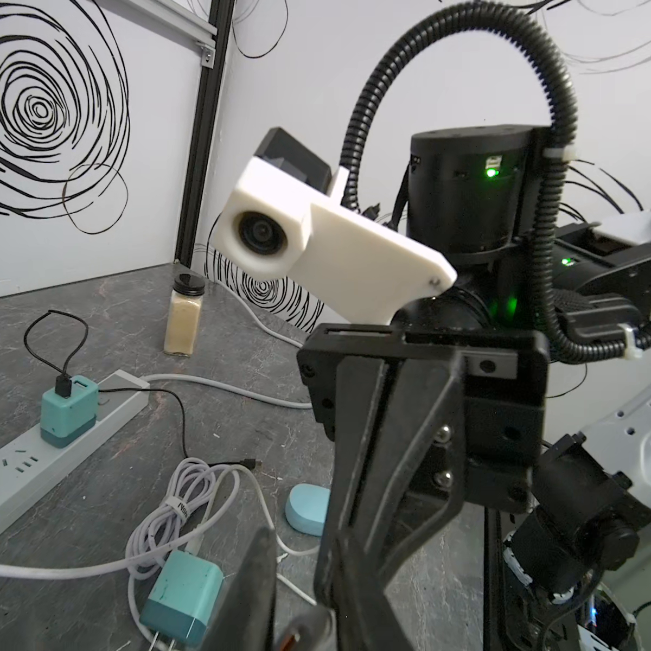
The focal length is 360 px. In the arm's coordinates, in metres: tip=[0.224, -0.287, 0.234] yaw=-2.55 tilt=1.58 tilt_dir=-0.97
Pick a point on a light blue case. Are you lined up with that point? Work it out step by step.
Light blue case: pixel (307, 511)
Going straight down, the gripper lands: below the picture
Error right in the picture ≈ 0.068 m
Error up in the picture ≈ 0.182 m
Picture right, in the arm's axes = (cos(yaw), sin(yaw)) = (cos(-2.55), sin(-2.55)) = (-0.830, -0.558)
Picture up, in the arm's axes = (-sin(yaw), cos(yaw)) = (0.558, -0.830)
Move = error right · picture right + error up · picture up = 0.068 · (-0.830, -0.558) + 0.182 · (0.558, -0.830) = (0.045, -0.189) m
Goal = tip + move = (0.224, -0.287) + (0.045, -0.189) = (0.269, -0.476) m
Length of the move = √(0.045² + (-0.189)²) = 0.194 m
Lined up (within 0.02 m)? 0.194 ≥ 0.02, so no
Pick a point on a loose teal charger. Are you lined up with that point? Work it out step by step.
Loose teal charger: pixel (179, 598)
Going straight down, the gripper lands: below the picture
Error right in the picture ≈ -0.028 m
Error up in the picture ≈ 0.087 m
Picture right, in the arm's axes = (cos(yaw), sin(yaw)) = (cos(-2.55), sin(-2.55)) = (-0.830, -0.558)
Picture up, in the arm's axes = (-sin(yaw), cos(yaw)) = (0.558, -0.830)
Move = error right · picture right + error up · picture up = -0.028 · (-0.830, -0.558) + 0.087 · (0.558, -0.830) = (0.072, -0.057) m
Goal = tip + move = (0.224, -0.287) + (0.072, -0.057) = (0.296, -0.344) m
Length of the move = √(0.072² + (-0.057)²) = 0.092 m
Lined up (within 0.02 m)? 0.092 ≥ 0.02, so no
